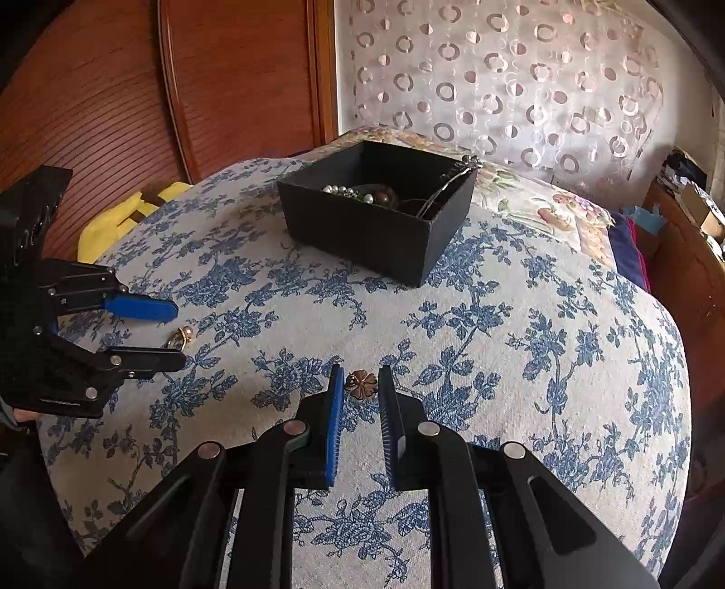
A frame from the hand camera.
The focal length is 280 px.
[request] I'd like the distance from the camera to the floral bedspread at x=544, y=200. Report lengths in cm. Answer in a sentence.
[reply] The z-distance from the camera to the floral bedspread at x=544, y=200 is 88.9 centimetres.
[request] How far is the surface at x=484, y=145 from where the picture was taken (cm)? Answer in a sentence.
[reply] The surface at x=484, y=145 sits 160.1 centimetres from the camera.
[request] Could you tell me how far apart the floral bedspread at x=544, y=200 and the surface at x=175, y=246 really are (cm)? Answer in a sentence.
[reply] The segment joining the floral bedspread at x=544, y=200 and the surface at x=175, y=246 has a length of 119.2 centimetres.
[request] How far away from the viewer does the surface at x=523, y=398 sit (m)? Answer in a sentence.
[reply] The surface at x=523, y=398 lies at roughly 0.139 metres from the camera.
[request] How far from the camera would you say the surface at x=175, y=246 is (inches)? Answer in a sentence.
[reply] In camera coordinates, the surface at x=175, y=246 has a depth of 9.8 inches.
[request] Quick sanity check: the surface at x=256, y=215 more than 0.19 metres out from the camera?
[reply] Yes
